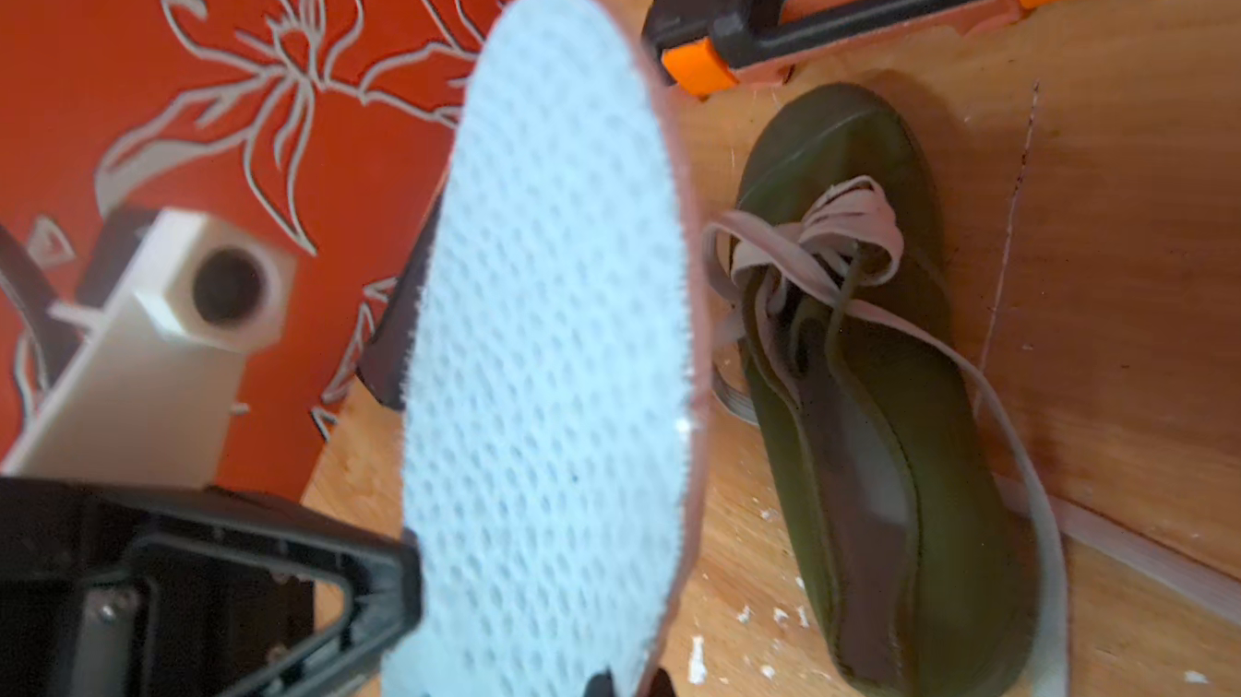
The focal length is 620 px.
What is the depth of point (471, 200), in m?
0.13
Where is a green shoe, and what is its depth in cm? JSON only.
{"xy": [917, 571], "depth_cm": 19.7}
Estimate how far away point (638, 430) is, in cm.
8.5
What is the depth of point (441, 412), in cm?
14.2
